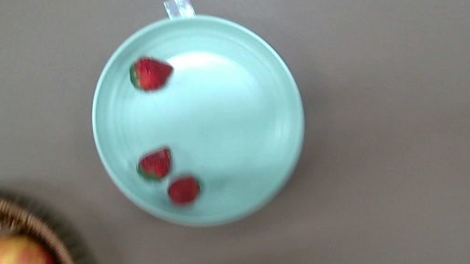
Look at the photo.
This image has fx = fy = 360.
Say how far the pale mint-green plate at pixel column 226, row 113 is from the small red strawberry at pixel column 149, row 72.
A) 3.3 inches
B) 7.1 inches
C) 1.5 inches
A
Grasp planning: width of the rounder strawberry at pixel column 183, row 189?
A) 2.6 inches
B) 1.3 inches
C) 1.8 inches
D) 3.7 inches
B
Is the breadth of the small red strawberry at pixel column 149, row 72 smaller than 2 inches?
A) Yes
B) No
A
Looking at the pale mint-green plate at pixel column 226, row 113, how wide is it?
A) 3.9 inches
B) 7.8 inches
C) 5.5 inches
B
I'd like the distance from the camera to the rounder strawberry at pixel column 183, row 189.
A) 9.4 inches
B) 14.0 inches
B
